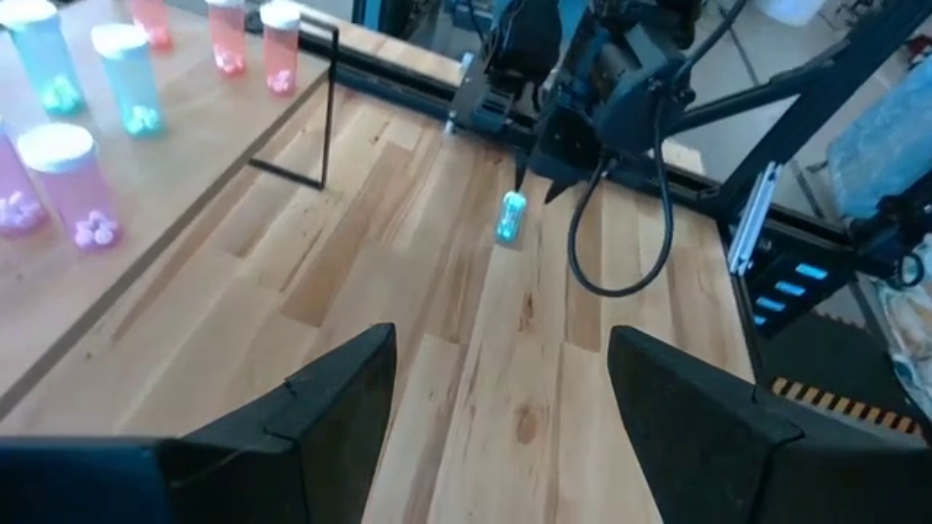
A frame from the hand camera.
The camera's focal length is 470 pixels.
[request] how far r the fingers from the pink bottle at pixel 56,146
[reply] 8.9 in
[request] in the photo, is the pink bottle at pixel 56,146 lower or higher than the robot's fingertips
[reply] higher
